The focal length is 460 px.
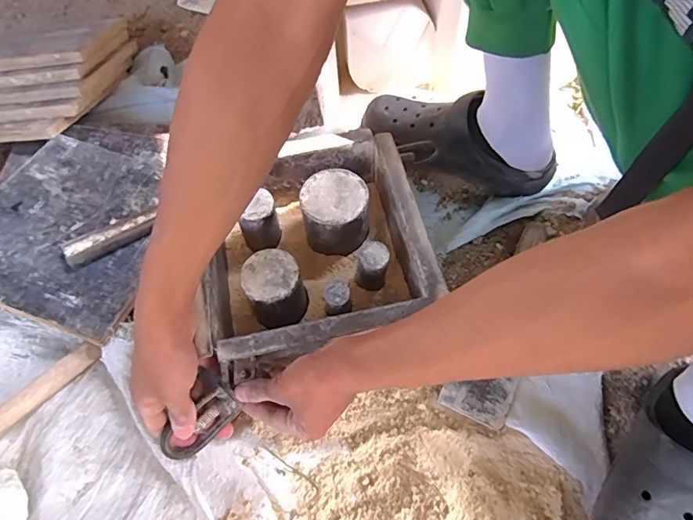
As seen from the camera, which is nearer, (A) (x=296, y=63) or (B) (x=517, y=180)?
(A) (x=296, y=63)

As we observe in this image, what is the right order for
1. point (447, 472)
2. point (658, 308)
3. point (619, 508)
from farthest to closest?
1. point (447, 472)
2. point (619, 508)
3. point (658, 308)

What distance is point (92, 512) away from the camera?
43.4 centimetres

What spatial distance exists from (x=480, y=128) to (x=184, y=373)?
1.459 ft

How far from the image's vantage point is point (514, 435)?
1.497 ft

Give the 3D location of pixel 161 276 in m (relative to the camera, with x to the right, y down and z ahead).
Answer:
(-0.144, 0.013, 0.356)

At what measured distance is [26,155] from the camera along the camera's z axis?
2.123 ft

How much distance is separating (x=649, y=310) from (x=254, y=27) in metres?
0.27

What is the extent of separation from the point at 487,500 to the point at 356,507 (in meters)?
0.12

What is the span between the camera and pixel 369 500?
0.44m

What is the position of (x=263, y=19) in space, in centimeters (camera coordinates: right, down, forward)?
(-5.2, -15.0, 28.3)

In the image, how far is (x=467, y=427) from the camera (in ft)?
1.55

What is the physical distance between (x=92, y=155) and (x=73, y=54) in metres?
0.19

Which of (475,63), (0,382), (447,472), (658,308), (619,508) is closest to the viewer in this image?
(658,308)

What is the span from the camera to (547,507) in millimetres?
422

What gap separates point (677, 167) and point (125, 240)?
0.55m

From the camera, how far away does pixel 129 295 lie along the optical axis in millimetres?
515

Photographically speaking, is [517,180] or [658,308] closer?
[658,308]

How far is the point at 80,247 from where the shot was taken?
523mm

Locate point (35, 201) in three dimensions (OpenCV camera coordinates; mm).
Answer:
(-393, -74, 576)

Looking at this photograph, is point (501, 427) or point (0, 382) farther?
point (0, 382)

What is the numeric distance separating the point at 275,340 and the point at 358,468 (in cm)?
16.4

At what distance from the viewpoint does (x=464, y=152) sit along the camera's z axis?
1.987 feet
